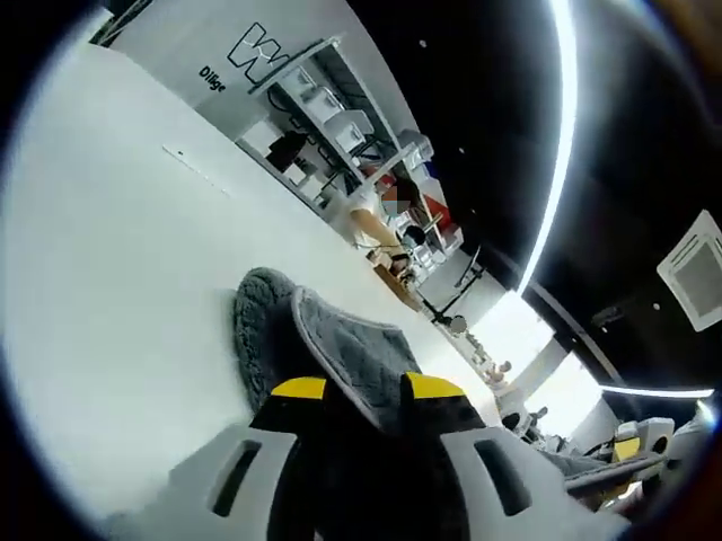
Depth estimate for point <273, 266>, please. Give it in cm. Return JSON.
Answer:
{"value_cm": 24.3}
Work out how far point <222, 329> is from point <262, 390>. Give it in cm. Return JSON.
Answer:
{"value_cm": 4.2}
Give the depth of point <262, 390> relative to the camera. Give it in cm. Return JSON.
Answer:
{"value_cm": 9.8}
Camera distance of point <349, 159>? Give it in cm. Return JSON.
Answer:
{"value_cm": 215.0}
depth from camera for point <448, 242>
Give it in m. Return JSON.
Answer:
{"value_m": 4.840}
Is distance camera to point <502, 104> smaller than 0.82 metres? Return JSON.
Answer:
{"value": false}
